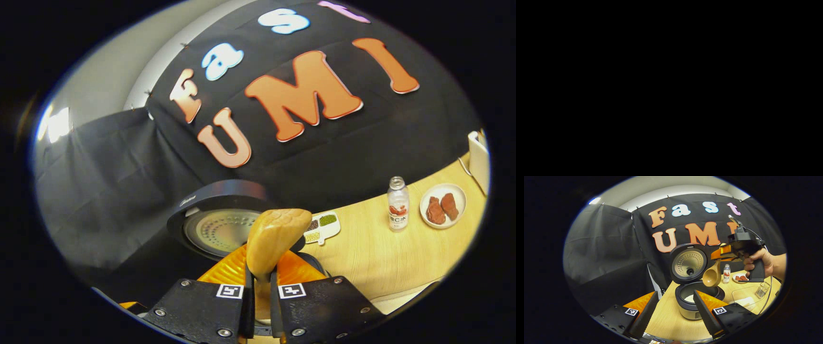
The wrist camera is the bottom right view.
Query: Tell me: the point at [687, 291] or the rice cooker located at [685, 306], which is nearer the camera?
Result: the rice cooker located at [685, 306]
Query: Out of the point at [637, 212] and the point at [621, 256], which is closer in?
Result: the point at [621, 256]
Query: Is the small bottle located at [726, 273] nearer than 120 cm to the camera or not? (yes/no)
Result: yes
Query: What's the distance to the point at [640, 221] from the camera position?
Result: 90 cm
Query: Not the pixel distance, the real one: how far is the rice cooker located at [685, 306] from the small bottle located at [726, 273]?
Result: 48 cm
